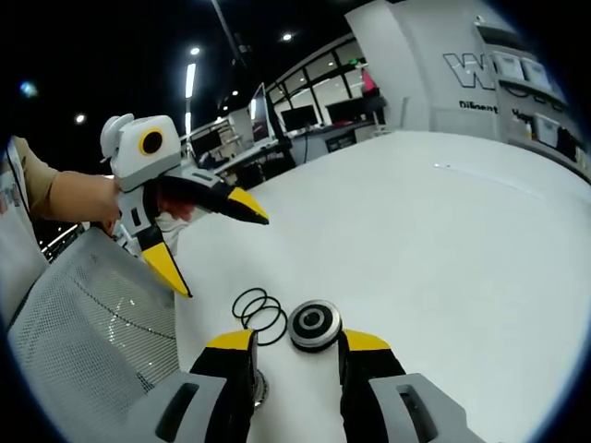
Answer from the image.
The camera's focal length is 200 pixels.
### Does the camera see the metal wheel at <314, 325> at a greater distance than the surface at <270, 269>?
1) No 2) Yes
1

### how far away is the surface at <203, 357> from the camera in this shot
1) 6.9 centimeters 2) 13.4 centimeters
1

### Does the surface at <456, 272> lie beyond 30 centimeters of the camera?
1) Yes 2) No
2

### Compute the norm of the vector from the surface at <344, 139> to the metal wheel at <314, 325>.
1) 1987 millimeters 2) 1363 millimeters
1

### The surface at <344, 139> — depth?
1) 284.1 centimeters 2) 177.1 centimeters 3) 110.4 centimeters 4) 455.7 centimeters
2

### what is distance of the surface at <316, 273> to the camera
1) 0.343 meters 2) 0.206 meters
2

